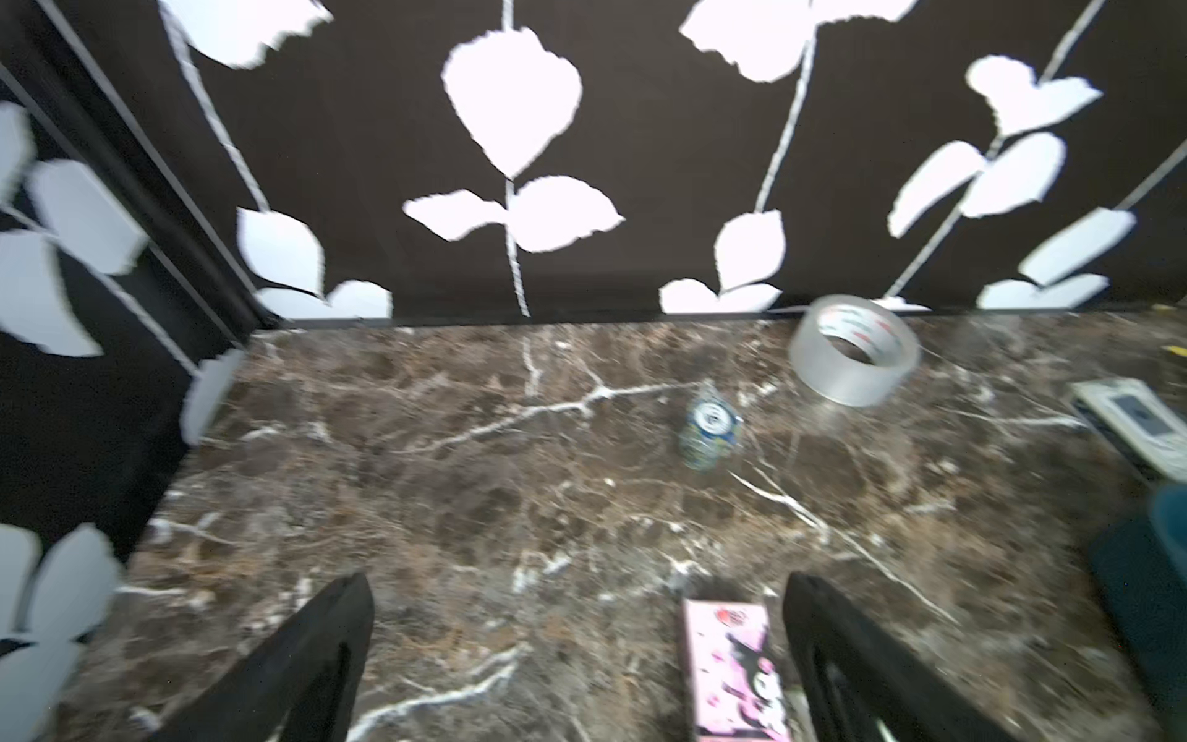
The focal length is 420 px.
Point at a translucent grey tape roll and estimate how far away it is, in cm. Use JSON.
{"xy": [855, 382], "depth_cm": 38.1}
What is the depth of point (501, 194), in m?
0.378
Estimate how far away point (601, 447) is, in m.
0.364
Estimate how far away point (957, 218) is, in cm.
42.5
